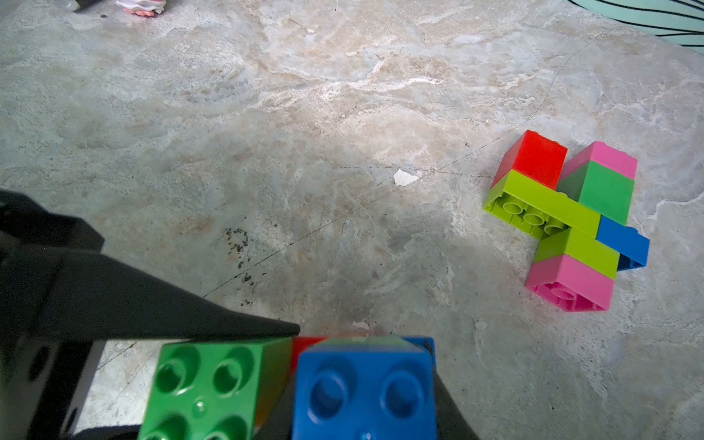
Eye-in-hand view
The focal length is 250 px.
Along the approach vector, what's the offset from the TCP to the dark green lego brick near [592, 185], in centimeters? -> 11.3 cm
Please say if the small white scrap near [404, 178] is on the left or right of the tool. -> right
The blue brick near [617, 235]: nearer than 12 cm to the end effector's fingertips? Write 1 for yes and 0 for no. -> 0
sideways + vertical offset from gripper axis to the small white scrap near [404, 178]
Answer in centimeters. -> 3.8 cm right, 2.1 cm up
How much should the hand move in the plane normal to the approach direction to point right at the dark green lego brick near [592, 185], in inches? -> 6.8 in right, 1.0 in up
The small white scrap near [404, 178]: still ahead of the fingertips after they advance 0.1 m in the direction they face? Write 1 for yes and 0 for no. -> 1
